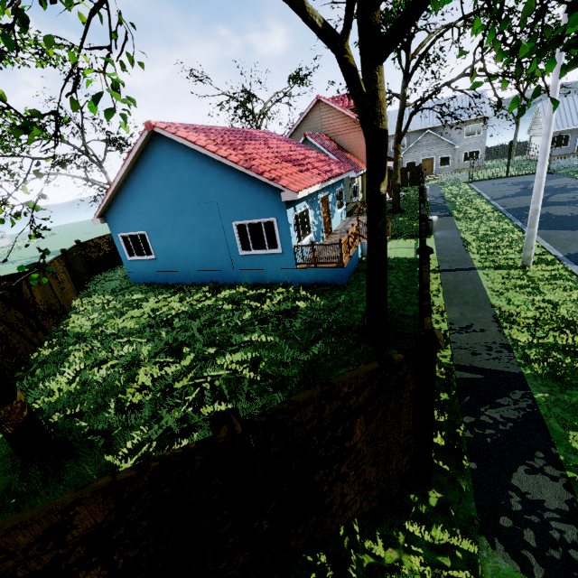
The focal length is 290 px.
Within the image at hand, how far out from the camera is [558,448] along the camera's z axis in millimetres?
4547

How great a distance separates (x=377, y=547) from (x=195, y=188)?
12163mm

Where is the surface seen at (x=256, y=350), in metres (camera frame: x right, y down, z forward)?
(-0.89, 1.72, 8.02)

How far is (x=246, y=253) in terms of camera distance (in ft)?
40.3

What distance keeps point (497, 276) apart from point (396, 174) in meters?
13.1

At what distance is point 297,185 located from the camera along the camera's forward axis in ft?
34.9

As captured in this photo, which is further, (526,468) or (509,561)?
(526,468)

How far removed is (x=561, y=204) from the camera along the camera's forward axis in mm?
17547

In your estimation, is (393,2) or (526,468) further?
(393,2)

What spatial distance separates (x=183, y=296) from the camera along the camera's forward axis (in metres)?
12.8

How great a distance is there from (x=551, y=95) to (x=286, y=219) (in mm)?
8708

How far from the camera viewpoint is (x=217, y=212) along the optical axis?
39.4ft

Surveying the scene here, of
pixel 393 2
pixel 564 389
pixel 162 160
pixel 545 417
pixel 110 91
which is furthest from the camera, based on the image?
pixel 162 160

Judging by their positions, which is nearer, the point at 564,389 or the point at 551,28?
the point at 551,28

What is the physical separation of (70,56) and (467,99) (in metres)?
49.9

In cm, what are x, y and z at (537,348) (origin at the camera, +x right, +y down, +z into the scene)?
(570, 136, 662)

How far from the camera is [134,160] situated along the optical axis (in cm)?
1231

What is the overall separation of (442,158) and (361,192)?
19071 mm

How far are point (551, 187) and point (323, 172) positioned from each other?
67.3 ft

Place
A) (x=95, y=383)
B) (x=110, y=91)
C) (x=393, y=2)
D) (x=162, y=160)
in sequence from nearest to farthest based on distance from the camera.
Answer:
(x=110, y=91), (x=95, y=383), (x=393, y=2), (x=162, y=160)

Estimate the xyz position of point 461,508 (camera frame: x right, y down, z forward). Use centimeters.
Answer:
(242, 308, 407)

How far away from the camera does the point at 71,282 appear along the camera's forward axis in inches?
598

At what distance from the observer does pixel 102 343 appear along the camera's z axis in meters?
9.99
